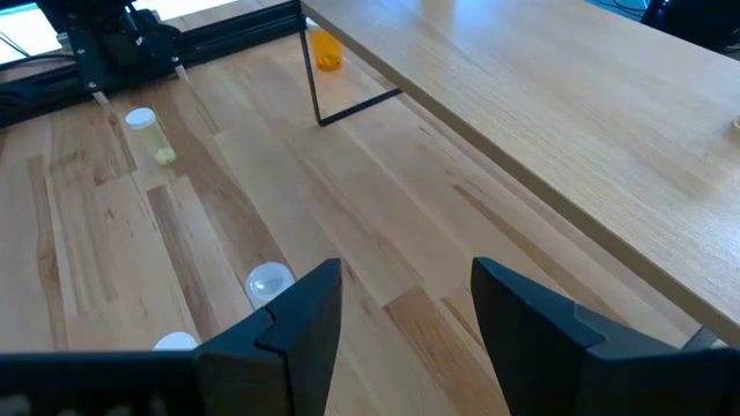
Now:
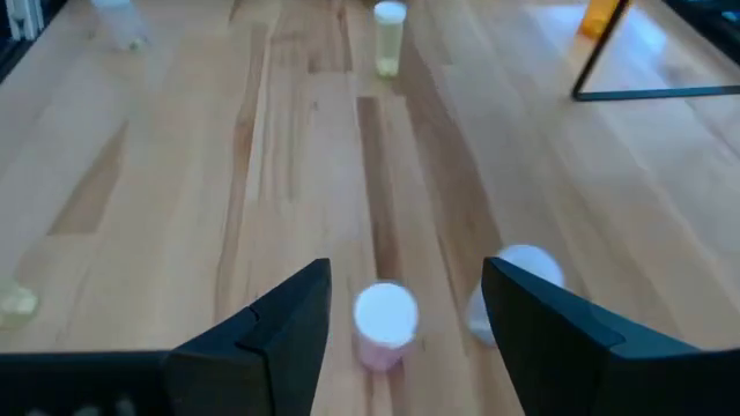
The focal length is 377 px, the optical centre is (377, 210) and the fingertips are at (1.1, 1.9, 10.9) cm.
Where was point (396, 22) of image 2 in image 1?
[147, 124]
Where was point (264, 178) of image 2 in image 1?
[79, 293]
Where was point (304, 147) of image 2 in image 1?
[109, 252]
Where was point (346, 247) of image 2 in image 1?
[166, 318]
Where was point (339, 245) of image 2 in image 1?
[160, 319]
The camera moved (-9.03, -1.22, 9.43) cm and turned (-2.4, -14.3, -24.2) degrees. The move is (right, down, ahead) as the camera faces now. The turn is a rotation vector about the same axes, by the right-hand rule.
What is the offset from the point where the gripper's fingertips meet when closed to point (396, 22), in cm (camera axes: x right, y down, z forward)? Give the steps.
Same point in image 1: (147, 124)
Lens distortion: small
Without the rotation = (147, 124) rotated by (2.4, 14.3, 24.2) degrees = (308, 55)
Disparity in x = 308 − 396 = -88 px
Pixels from centre = 308 − 377 = -69 px
Depth = (focal length × move right − pixels from centre × move ahead) ÷ disparity = (377 × (-9.03) − (-69) × 9.43) ÷ (-88) = (-3404.31 − (-650.67)) ÷ (-88) = -2753.64 ÷ (-88) = 31.3 cm
Right of the camera ≈ 1.5 cm
Down from the camera ≈ -15.8 cm
Offset = (right, down, depth) − fingertips = (1.5, -15.8, 31.3) − (1.1, 1.9, 10.9) = (0.4, -17.7, 20.4) cm
Between the fingers? no
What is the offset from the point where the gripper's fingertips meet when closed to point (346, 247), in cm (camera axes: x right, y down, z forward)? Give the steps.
Same point in image 1: (166, 318)
Lens distortion: small
Without the rotation = (166, 318) rotated by (2.4, 14.3, 24.2) degrees = (256, 224)
Disparity in x = 256 − 346 = -90 px
Pixels from centre = 256 − 377 = -121 px
Depth = (focal length × move right − pixels from centre × move ahead) ÷ disparity = (377 × (-9.03) − (-121) × 9.43) ÷ (-90) = (-3404.31 − (-1141.03)) ÷ (-90) = -2263.28 ÷ (-90) = 25.1 cm
Right of the camera = (x − centre x) × depth ÷ focal length = (346 − 377) × 25.1 ÷ 377 = -2.1 cm
Down from the camera = (y − centre y) × depth ÷ focal length = (247 − 210) × 25.1 ÷ 377 = 2.5 cm
Offset = (right, down, depth) − fingertips = (-2.1, 2.5, 25.1) − (1.1, 1.9, 10.9) = (-3.2, 0.6, 14.2) cm
Between the fingers? no
